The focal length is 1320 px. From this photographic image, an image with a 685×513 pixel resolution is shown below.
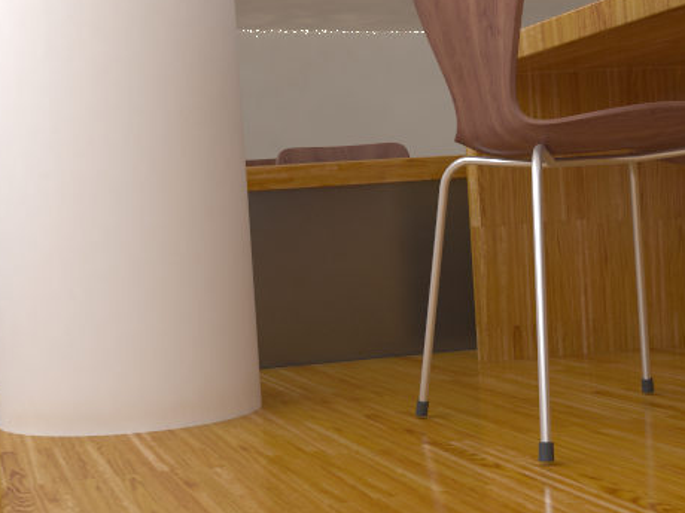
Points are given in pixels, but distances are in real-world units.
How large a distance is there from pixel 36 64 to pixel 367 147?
1.89m

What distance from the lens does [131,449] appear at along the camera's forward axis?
1.78 m

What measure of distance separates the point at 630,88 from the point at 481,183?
0.36 m

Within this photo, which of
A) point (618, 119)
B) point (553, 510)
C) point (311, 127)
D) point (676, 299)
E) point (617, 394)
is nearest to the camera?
point (553, 510)

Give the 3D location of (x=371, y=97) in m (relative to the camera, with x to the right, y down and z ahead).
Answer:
(0.30, -1.70, 14.18)

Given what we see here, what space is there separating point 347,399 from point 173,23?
667mm

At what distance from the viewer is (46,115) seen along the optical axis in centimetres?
192

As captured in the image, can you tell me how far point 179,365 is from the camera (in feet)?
6.40

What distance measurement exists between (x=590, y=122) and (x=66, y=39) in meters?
0.79

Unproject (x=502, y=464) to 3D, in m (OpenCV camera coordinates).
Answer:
(0.18, 0.24, 1.54)

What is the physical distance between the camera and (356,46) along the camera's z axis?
14.1m

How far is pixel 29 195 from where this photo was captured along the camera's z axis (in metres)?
1.94

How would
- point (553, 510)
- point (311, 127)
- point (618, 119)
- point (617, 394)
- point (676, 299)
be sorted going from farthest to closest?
point (311, 127) > point (676, 299) > point (617, 394) > point (618, 119) > point (553, 510)

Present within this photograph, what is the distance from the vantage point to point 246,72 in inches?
543

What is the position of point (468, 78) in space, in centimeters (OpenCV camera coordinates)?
(16, -23, 173)

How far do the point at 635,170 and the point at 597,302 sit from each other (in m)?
0.72

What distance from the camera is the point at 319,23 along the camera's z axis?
535 inches

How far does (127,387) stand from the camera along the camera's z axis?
1925 mm

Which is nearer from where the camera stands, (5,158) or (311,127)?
(5,158)

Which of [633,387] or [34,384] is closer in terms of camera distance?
[34,384]

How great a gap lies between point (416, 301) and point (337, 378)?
0.39 meters

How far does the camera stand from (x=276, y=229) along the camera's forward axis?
2682mm

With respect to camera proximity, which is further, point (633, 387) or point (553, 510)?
point (633, 387)
